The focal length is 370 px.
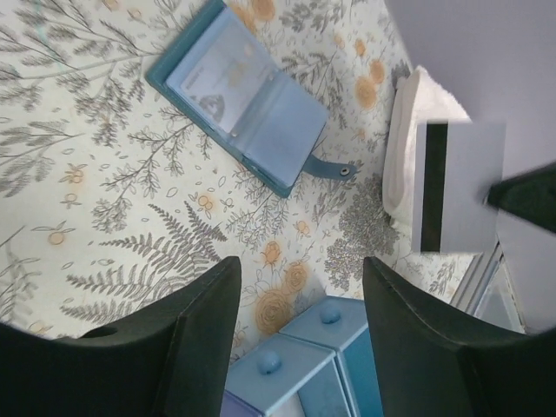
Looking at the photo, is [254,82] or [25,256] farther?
[254,82]

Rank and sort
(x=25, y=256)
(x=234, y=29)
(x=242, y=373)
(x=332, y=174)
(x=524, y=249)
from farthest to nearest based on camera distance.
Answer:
(x=524, y=249), (x=332, y=174), (x=234, y=29), (x=242, y=373), (x=25, y=256)

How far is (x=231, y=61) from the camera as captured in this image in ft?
1.06

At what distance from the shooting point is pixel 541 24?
443mm

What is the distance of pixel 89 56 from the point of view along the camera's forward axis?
10.55 inches

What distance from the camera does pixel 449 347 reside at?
59 mm

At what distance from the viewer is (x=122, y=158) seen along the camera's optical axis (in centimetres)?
27.9

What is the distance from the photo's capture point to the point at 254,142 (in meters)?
0.34

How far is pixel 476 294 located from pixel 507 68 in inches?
14.25

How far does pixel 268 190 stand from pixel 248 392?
0.17m

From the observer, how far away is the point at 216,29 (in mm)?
317

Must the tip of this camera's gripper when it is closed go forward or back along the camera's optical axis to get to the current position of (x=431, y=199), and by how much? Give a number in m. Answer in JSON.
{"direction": "forward", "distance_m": 0.077}

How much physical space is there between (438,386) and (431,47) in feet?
1.94

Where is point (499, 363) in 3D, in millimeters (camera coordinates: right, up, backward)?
(28, -20, -45)

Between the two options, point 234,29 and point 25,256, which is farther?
point 234,29

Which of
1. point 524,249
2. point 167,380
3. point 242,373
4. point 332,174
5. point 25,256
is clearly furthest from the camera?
point 524,249

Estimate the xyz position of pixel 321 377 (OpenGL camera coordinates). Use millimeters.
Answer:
(38, -147, -320)

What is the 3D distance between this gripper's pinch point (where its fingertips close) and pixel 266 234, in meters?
0.20

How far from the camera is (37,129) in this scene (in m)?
0.25

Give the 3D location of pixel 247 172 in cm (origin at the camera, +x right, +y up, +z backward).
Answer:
(-2.7, 3.3, -34.3)

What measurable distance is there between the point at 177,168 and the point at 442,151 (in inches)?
7.78

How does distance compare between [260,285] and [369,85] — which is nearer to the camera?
[260,285]

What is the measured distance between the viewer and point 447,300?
55.4cm

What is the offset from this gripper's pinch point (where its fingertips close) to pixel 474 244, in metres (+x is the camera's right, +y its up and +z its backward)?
(0.116, -0.003, -0.081)

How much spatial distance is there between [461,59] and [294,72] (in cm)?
30.8

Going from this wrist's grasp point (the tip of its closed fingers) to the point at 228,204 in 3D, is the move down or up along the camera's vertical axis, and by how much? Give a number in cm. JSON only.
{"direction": "up", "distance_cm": 2.4}

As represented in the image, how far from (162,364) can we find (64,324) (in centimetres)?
22.2
